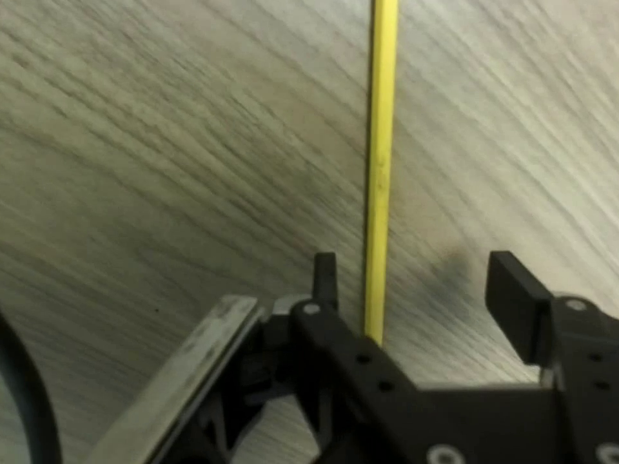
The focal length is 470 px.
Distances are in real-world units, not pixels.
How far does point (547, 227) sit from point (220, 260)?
0.125 metres

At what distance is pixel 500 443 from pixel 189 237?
123mm

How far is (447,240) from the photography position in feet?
0.585

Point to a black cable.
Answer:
[0,348]

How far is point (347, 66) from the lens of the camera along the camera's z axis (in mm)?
151

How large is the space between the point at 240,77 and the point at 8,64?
66 mm

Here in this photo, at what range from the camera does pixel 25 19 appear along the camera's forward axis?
139 mm

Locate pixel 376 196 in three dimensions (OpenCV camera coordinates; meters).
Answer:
(0.024, -0.012, 0.165)

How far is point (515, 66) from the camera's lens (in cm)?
15.4

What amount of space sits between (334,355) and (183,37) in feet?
0.345

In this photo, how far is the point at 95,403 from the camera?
196 millimetres

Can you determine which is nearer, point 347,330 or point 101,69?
point 347,330

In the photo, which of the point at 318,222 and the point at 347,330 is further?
the point at 318,222

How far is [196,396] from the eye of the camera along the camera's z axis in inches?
3.63

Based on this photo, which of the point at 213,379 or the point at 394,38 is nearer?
the point at 213,379

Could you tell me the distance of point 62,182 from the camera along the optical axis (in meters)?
0.159

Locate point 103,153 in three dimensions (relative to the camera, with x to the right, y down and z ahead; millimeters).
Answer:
(-66, -25, 156)

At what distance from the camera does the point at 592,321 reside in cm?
11.3
